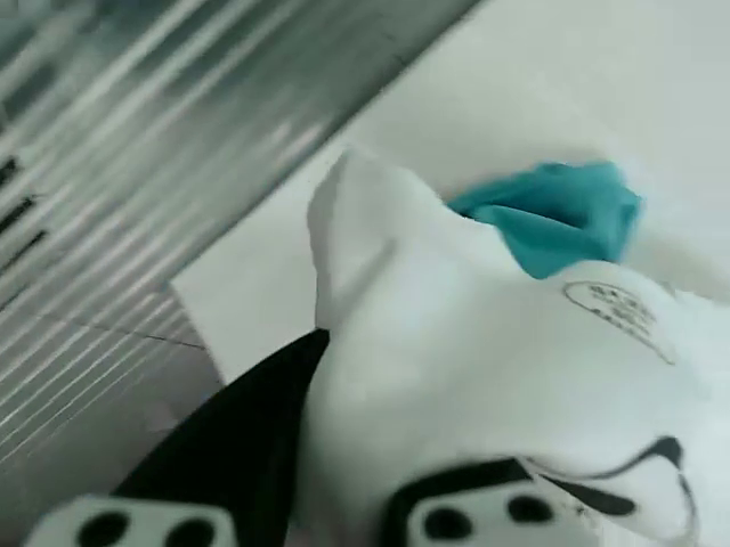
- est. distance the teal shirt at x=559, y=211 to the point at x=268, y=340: 20 centimetres
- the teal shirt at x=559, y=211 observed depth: 27 centimetres
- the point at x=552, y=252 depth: 27 centimetres
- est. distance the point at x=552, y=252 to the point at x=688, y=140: 11 centimetres
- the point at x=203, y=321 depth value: 36 centimetres
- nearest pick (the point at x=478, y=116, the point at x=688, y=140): the point at x=688, y=140
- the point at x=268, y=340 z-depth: 34 centimetres
